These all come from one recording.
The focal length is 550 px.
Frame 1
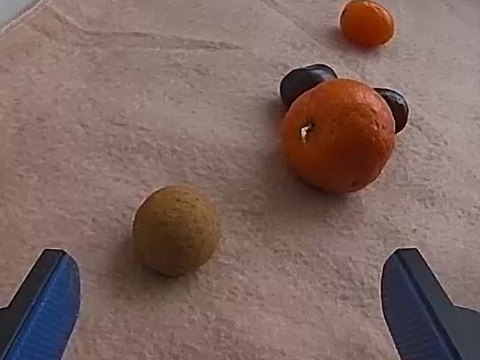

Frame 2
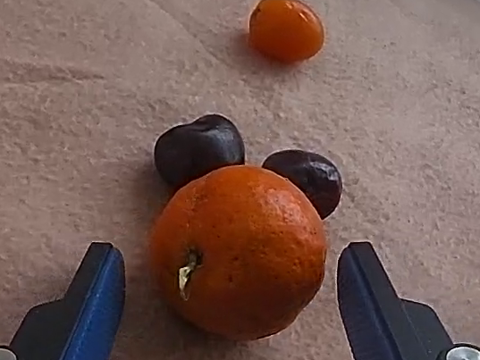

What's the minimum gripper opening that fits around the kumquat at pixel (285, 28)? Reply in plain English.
About 30 millimetres across.
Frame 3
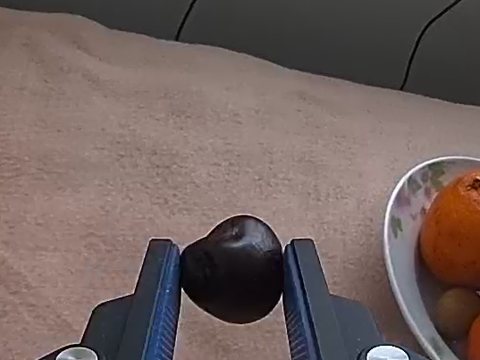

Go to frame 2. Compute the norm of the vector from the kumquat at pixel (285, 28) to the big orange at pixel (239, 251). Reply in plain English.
Looks like 106 millimetres.
